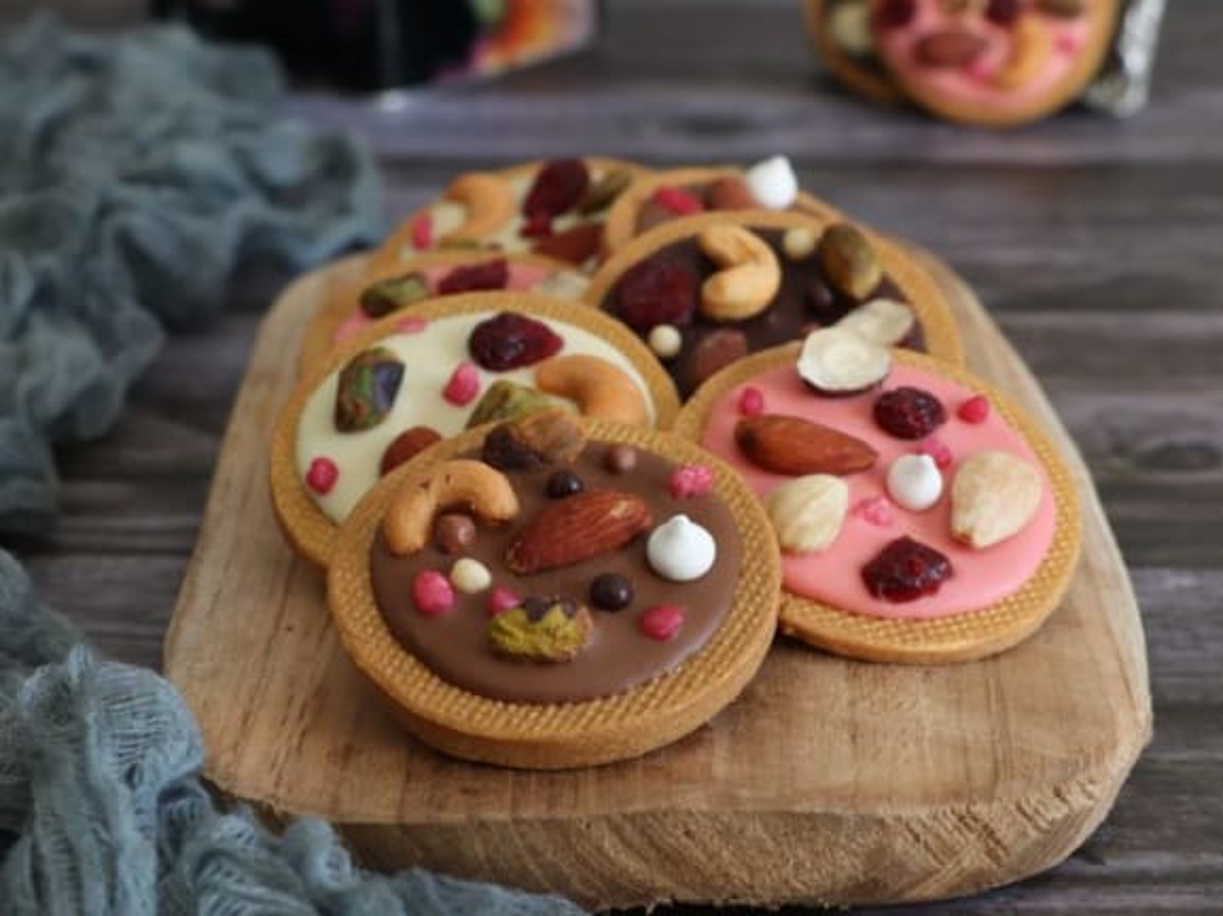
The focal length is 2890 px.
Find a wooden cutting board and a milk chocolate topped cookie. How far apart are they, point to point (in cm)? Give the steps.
Wooden cutting board: at (709, 791), depth ≈ 42.8 cm
Milk chocolate topped cookie: at (558, 592), depth ≈ 43.9 cm
Gap in the image plane ≈ 3.7 cm
Depth gap = 43.9 - 42.8 = 1.1 cm
Distance = √(gap in the image plane² + depth gap²) = √(3.7² + 1.1²) = 3.9 cm
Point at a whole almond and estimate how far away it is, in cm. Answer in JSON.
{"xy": [577, 531], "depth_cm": 44.3}
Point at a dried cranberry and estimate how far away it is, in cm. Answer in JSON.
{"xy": [511, 342], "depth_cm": 48.3}
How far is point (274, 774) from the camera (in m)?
0.436
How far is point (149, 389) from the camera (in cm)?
56.8
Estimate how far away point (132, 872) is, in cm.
40.0
